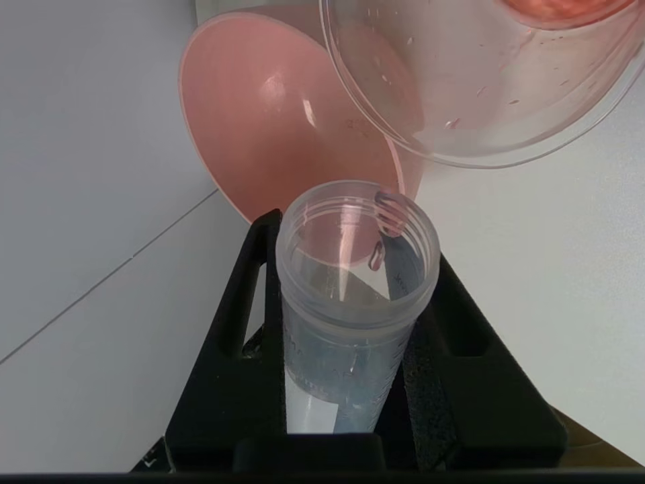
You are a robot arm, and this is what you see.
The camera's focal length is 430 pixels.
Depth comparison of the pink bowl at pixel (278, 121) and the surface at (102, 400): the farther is the surface at (102, 400).
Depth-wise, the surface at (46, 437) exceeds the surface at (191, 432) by 36.5 centimeters.
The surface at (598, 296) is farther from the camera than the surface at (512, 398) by 19.3 centimeters.
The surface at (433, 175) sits 28.0 centimeters from the camera.
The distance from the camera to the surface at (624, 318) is 26.2 centimeters.
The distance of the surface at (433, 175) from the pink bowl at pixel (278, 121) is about 10.7 centimeters.
